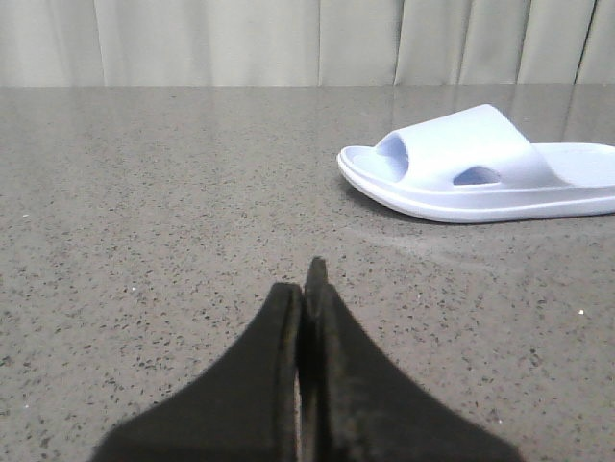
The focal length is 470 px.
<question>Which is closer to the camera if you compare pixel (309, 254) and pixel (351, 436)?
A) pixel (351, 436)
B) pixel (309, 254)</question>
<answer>A</answer>
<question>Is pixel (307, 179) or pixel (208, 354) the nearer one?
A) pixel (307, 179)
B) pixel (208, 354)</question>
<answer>B</answer>
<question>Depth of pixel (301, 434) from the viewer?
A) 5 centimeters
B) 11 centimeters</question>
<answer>B</answer>
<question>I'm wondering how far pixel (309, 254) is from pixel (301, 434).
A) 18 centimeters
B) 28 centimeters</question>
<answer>A</answer>
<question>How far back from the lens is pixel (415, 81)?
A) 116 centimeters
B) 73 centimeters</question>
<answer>B</answer>
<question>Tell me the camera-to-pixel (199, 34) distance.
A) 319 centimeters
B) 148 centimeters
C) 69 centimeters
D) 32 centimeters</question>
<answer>C</answer>
